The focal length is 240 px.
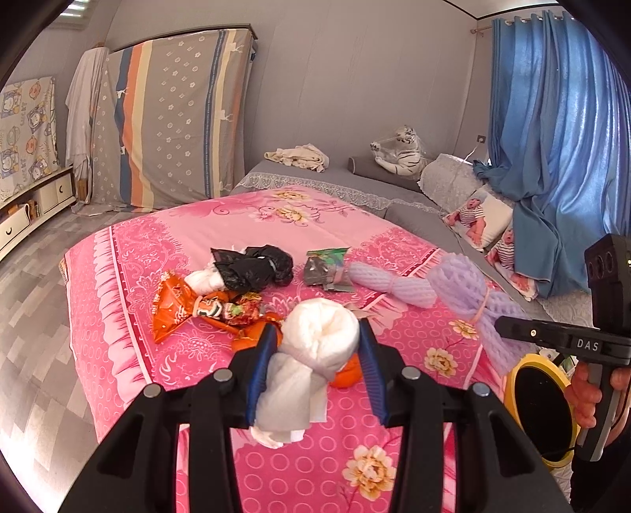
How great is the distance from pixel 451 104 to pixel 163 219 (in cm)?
288.4

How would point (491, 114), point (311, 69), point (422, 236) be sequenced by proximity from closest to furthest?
point (422, 236) → point (491, 114) → point (311, 69)

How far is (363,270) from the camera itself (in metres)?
0.38

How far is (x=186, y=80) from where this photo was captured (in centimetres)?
128.4

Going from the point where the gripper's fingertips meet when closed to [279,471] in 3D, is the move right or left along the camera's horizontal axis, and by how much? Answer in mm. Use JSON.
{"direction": "left", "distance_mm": 29}

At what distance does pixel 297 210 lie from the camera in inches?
24.38

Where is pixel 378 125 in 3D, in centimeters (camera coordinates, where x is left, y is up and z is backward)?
(-63.0, 142.8, -207.0)

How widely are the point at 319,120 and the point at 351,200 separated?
1.14m

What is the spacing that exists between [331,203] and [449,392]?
2.224 feet

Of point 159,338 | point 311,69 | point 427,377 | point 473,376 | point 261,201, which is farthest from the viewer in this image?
point 311,69

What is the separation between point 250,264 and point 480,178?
6.252ft

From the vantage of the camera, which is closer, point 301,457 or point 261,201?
point 301,457

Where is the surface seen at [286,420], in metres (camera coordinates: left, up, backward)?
(0.012, -0.060, -0.081)

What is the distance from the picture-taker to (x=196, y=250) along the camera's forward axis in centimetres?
38.4

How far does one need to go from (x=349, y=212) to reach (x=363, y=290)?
0.34 metres

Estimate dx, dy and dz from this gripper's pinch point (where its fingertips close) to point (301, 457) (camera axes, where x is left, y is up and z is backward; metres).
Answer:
(0.012, -0.120, -0.024)

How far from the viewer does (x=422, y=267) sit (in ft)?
1.57

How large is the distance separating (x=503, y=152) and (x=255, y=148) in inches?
88.89

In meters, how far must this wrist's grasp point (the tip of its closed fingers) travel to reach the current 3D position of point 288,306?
0.20

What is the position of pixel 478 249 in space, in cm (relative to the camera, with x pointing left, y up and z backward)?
(-92.2, 10.9, -114.6)

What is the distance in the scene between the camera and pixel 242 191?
139.9 centimetres

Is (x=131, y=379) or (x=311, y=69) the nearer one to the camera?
(x=131, y=379)

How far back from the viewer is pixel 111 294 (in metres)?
0.25

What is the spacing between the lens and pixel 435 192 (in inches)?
75.89

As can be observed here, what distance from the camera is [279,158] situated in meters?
1.78

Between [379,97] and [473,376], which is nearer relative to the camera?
[473,376]

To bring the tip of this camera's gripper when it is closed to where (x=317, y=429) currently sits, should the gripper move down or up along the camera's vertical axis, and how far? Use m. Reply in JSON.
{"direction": "down", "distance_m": 0.107}
